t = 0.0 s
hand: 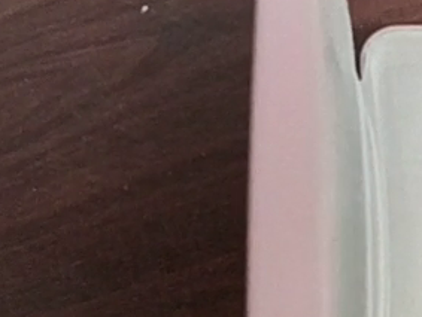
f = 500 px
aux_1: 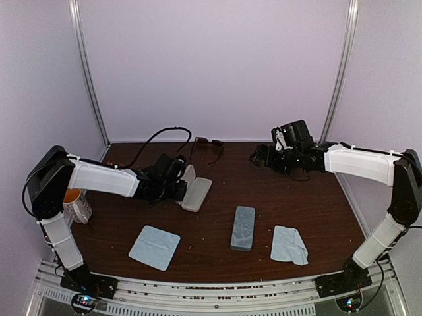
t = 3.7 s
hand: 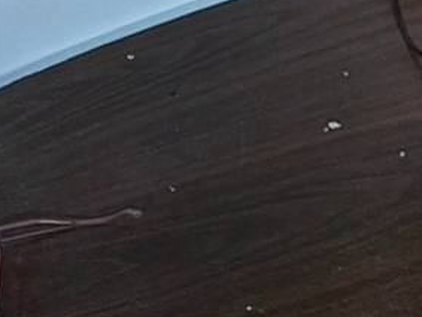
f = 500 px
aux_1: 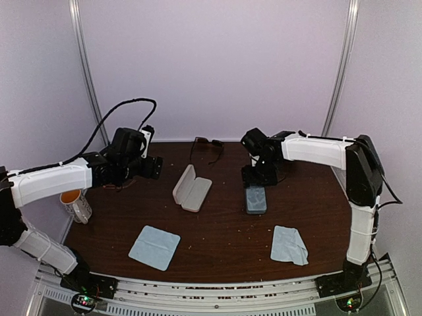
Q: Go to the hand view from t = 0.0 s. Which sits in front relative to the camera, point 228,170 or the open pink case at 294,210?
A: open pink case at 294,210
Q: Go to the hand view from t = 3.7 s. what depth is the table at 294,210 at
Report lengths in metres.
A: 0.330
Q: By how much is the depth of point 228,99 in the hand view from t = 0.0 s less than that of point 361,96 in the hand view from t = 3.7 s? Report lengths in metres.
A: 0.167
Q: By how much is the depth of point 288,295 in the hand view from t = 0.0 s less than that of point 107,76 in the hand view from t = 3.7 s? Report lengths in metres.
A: 0.385
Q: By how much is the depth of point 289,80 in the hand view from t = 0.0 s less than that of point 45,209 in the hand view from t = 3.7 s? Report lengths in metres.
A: 0.315
